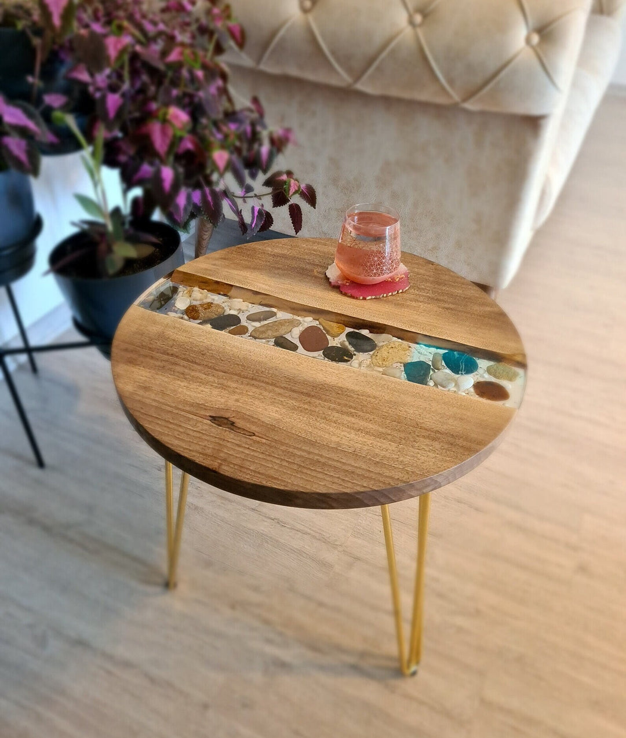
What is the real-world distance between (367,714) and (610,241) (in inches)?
54.9

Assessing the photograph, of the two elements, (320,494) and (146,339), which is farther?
(146,339)

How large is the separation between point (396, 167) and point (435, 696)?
2.14ft

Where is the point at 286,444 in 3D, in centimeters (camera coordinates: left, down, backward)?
(2, 6, -46)

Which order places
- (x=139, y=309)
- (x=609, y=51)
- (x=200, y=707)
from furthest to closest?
(x=609, y=51)
(x=200, y=707)
(x=139, y=309)

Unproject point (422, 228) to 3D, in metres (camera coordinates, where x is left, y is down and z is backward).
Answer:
(-0.11, -0.14, -0.59)

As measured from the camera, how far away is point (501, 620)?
2.77 ft

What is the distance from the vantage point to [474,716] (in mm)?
761

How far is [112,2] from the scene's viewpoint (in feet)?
0.97

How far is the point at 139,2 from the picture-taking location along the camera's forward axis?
1.03 ft

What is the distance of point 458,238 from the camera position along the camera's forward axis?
0.61 m

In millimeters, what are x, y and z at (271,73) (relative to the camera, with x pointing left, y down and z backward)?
(43, -305, -619)

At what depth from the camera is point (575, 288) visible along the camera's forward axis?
4.79 feet

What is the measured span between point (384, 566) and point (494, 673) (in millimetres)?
302

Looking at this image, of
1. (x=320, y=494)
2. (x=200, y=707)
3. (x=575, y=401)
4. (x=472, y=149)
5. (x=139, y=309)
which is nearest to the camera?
(x=320, y=494)

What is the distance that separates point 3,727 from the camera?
737 millimetres

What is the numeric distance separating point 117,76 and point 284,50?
0.39 meters

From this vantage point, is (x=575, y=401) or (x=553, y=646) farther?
(x=575, y=401)

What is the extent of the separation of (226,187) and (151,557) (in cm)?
62

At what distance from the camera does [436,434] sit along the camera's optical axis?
0.47m

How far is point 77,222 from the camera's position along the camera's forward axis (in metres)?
0.30

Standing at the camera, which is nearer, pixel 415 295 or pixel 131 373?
pixel 131 373

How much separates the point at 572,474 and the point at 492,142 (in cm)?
62
